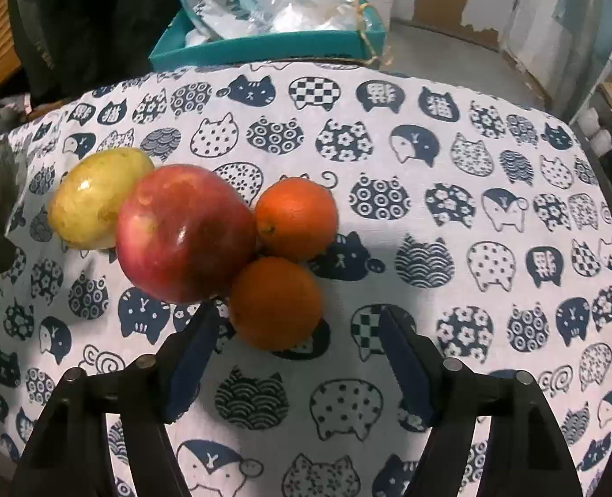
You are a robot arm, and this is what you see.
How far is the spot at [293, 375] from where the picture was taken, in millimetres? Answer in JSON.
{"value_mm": 135}
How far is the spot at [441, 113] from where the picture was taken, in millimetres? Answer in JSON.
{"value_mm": 182}
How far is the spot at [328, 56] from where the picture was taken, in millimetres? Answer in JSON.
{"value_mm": 313}
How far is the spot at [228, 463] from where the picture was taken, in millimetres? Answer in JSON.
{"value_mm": 108}
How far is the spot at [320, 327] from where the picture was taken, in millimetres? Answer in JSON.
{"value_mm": 145}
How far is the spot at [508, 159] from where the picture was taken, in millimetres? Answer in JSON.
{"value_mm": 176}
